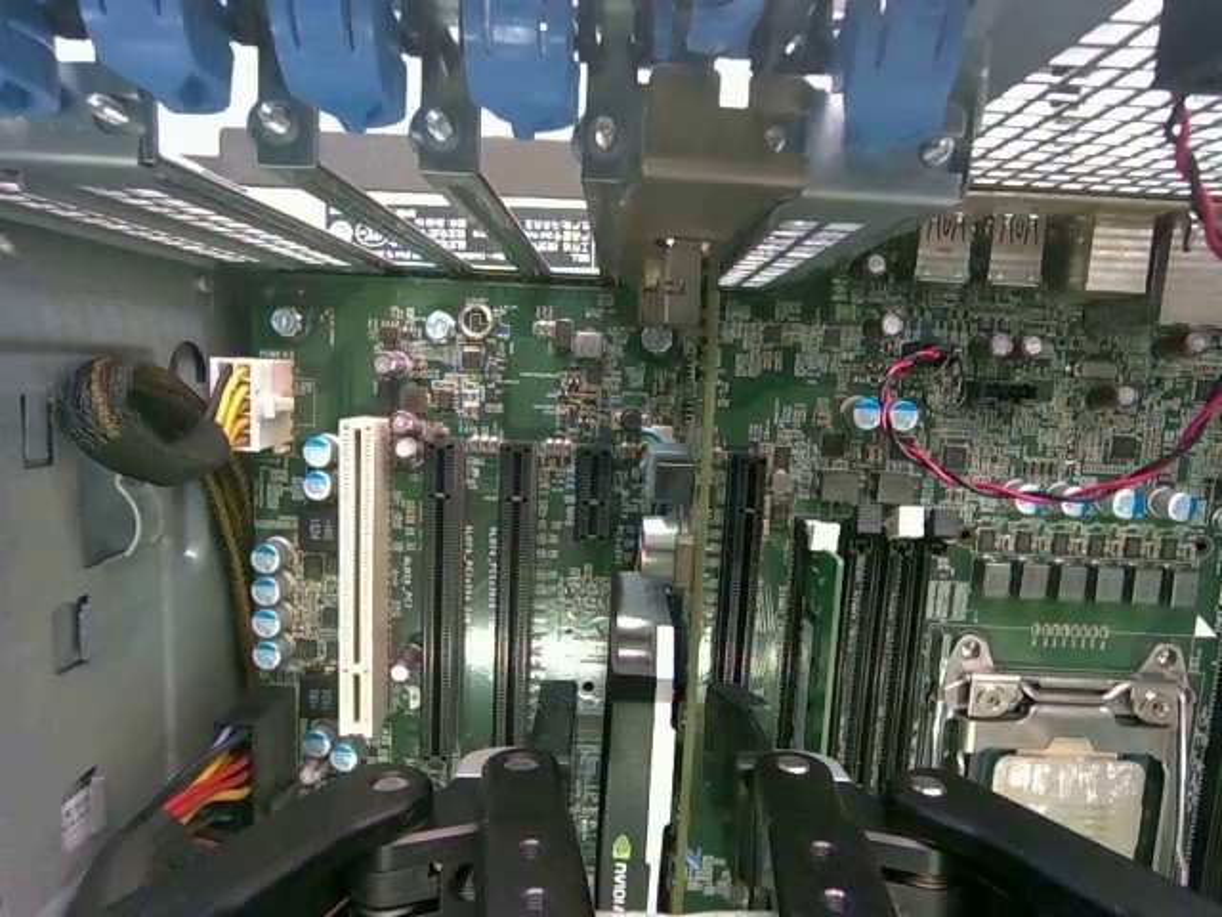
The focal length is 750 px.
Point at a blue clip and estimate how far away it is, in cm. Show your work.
Pixel: (518, 50)
Edges: (466, 69), (577, 69)
Apparent size = 577 − 466 = 111 px
Real size ≈ 1.2 cm
Distance from the camera = focal length × real size / apparent size = 750 × 1.2 / 111 = 8.1 cm
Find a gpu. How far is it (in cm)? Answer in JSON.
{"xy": [644, 671], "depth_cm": 13.4}
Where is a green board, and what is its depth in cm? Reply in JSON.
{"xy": [554, 476], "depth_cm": 20.7}
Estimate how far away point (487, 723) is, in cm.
21.5
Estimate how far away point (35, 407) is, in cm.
14.0
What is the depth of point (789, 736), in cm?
21.3
